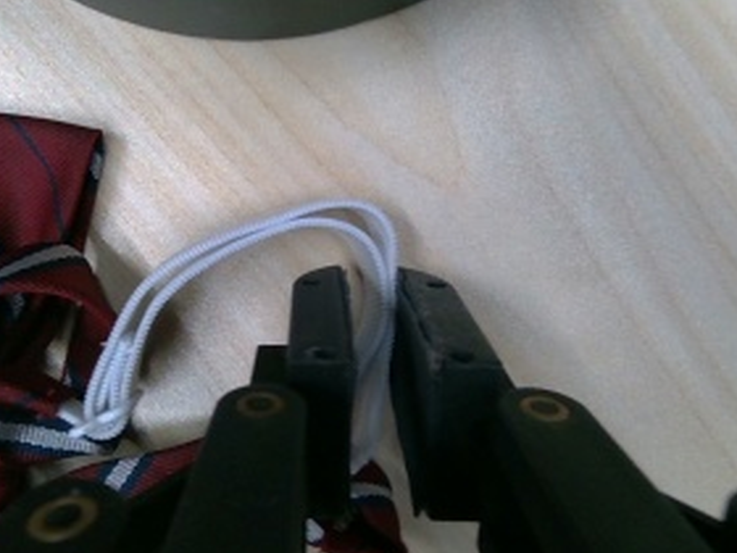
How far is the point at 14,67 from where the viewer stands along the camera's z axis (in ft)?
0.332

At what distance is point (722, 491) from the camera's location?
0.126m

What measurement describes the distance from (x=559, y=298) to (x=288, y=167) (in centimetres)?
5.9

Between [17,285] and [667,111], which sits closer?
[17,285]

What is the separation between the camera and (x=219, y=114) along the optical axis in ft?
0.349

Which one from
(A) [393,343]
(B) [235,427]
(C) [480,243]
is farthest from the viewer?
(C) [480,243]

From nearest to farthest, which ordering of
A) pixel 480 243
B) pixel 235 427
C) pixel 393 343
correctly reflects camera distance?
pixel 235 427 < pixel 393 343 < pixel 480 243

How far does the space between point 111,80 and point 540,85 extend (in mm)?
81

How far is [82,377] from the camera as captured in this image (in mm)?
105

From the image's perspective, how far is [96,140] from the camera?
0.333ft

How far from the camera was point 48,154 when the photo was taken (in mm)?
99

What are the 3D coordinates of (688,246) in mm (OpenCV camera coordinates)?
(62, -6, 118)

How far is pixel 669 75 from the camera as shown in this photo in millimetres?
114

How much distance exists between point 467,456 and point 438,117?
64 mm

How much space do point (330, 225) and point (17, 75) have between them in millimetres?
66

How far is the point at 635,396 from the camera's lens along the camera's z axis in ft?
0.398

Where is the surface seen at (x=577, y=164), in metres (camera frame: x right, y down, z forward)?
(0.040, -0.022, 0.114)

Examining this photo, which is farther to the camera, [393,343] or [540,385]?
[540,385]

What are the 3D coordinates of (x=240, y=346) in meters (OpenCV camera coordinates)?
(-0.025, 0.014, 0.112)

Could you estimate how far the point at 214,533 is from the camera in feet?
0.162

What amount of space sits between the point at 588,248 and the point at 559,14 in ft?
0.147

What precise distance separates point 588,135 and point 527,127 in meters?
0.012
